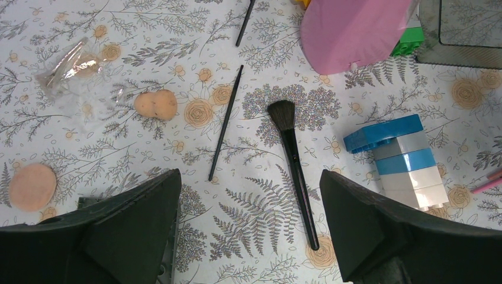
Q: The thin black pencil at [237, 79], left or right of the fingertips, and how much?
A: 1.8 centimeters left
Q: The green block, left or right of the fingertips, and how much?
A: 20.9 centimeters right
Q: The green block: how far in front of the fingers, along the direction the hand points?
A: 23.2 centimeters
